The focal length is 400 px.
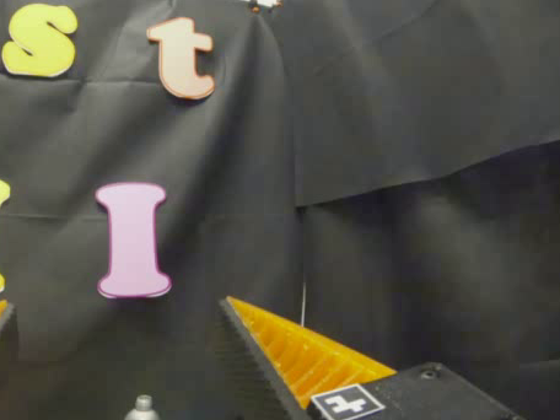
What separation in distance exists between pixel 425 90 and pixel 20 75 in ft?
2.973

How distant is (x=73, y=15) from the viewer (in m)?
0.788

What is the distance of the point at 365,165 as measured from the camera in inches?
34.25

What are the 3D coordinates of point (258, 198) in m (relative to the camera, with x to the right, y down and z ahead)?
(-0.054, -0.033, 0.995)

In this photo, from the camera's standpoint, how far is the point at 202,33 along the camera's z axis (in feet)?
3.249

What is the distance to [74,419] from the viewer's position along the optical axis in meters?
0.714

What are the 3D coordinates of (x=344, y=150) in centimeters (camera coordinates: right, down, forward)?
(15.8, -14.9, 92.0)

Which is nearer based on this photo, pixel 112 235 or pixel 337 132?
pixel 112 235

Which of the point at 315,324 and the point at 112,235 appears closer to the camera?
the point at 112,235

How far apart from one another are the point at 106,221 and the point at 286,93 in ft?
2.067

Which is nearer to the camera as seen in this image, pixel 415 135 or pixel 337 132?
pixel 415 135

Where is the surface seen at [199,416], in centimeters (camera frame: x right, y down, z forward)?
(-13.6, 60.1, 87.7)

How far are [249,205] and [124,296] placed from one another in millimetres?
389

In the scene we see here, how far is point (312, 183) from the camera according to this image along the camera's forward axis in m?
0.992

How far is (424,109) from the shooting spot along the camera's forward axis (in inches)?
29.63

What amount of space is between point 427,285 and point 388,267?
0.108 meters

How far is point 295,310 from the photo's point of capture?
3.261 feet

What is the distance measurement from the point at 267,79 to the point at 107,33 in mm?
464

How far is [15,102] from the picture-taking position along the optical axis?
0.693m

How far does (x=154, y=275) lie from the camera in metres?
0.842

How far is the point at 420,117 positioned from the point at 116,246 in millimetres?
715
